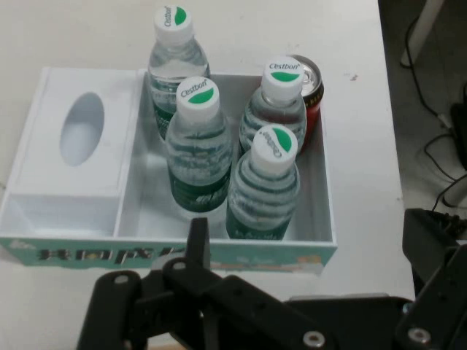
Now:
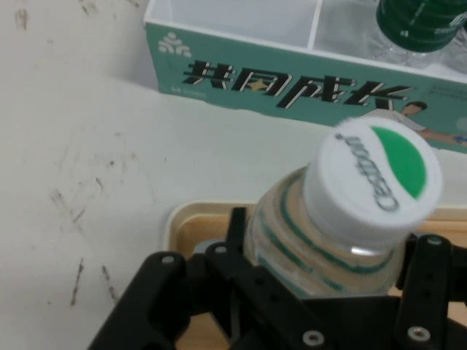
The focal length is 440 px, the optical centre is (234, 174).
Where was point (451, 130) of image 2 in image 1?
[239, 264]
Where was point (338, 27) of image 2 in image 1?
[164, 189]
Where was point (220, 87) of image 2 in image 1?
[67, 259]
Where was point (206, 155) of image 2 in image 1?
[63, 310]
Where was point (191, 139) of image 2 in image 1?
[51, 299]
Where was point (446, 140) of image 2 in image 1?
[241, 269]
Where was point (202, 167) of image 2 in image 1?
[60, 321]
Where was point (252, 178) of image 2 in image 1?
hidden
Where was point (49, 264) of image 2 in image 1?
out of view
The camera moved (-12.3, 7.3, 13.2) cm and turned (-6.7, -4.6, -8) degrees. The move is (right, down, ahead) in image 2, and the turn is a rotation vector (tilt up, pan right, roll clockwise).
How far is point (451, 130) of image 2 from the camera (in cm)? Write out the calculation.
Same point in image 1: (239, 264)
Lens distortion: small
Corrected for the turn = (239, 264) rotated by (6.7, 4.6, 8) degrees = (265, 214)
Disparity in x = 265 − 451 = -186 px
Pixels from centre = 265 − 234 = 31 px
Depth = (focal length × move right − pixels from centre × move ahead) ÷ disparity = (440 × (-12.3) − 31 × 13.2) ÷ (-186) = (-5412 − 409.2) ÷ (-186) = -5821.2 ÷ (-186) = 31.3 cm
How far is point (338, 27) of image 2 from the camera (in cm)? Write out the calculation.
Same point in image 1: (164, 189)
Lens distortion: small
Corrected for the turn = (164, 189) rotated by (6.7, 4.6, 8) degrees = (202, 130)
Disparity in x = 202 − 338 = -136 px
Pixels from centre = 202 − 234 = -32 px
Depth = (focal length × move right − pixels from centre × move ahead) ÷ disparity = (440 × (-12.3) − (-32) × 13.2) ÷ (-136) = (-5412 − (-422.4)) ÷ (-136) = -4989.6 ÷ (-136) = 36.7 cm
